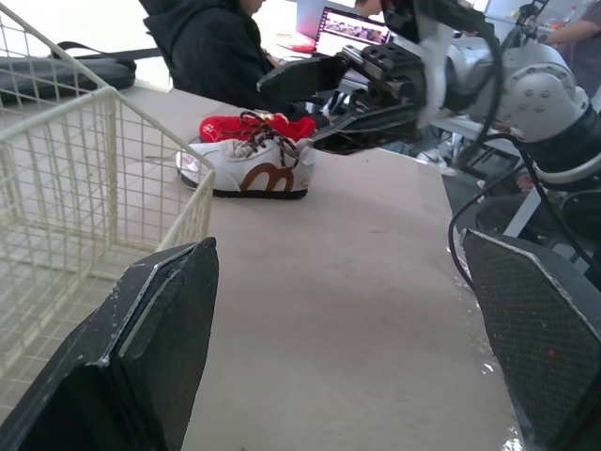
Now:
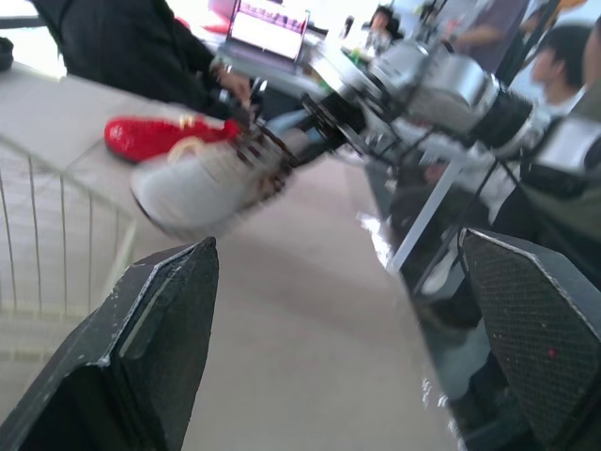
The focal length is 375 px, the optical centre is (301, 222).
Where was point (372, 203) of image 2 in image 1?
[441, 197]
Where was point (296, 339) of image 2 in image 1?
[349, 299]
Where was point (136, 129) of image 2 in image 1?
[224, 126]
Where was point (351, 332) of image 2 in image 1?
[404, 300]
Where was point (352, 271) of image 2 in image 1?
[412, 251]
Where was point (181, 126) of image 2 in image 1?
[261, 122]
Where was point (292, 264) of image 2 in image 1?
[353, 241]
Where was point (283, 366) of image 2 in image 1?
[334, 318]
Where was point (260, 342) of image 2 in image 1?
[316, 297]
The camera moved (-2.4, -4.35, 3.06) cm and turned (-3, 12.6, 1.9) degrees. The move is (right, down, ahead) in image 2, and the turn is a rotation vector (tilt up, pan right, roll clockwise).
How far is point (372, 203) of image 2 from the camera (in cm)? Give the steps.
Same point in image 1: (441, 197)
Lens distortion: small
With the camera's turn undone = (441, 197) rotated by (3, -12.6, -1.9) degrees = (352, 176)
Shift in y = 176 - 203 = -27 px
Pixels from centre = 176 - 222 = -46 px
Depth = (focal length × move down - pixels from centre × move ahead) / shift = (375 × (-4.35) - (-46) × 3.06) / (-27) = (-1631.25 - (-140.76)) / (-27) = -1490.49 / (-27) = 55.2 cm
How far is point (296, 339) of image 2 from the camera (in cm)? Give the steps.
Same point in image 1: (349, 299)
Lens distortion: small
With the camera's turn undone = (349, 299) rotated by (3, -12.6, -1.9) degrees = (268, 278)
Shift in y = 278 - 339 = -61 px
Pixels from centre = 278 - 222 = 56 px
Depth = (focal length × move down - pixels from centre × move ahead) / shift = (375 × (-4.35) - 56 × 3.06) / (-61) = (-1631.25 - 171.36) / (-61) = -1802.61 / (-61) = 29.6 cm
